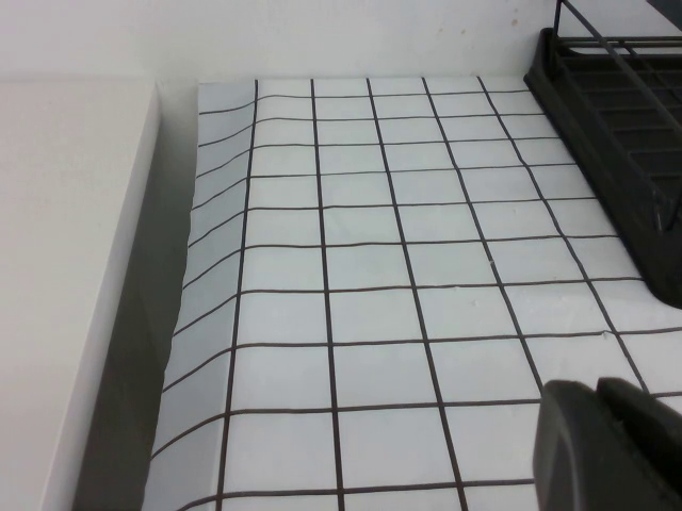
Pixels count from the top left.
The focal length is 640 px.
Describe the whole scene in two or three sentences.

A white surface marked with a grid of dark lines fills most of the view, with a pale wall behind it and a white raised edge along the left. A black rack or basket-like object sits at the upper right. Part of a dark gripper shows in the lower right corner.

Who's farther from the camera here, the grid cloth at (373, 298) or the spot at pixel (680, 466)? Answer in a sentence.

Of the grid cloth at (373, 298) and the spot at pixel (680, 466), the one with the larger depth is the grid cloth at (373, 298).

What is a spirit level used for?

Checking whether a surface is level

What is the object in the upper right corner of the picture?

It is a black rack or basket-like object with thin bars.

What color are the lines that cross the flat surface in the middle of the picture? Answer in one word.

Black

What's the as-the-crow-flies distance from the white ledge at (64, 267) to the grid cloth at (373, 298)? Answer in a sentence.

Measured point to point, the white ledge at (64, 267) and the grid cloth at (373, 298) are 177 mm apart.

